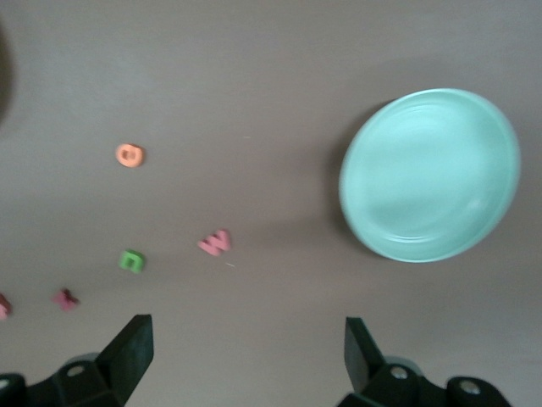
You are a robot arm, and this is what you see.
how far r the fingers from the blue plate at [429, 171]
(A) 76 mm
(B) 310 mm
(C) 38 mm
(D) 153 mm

B

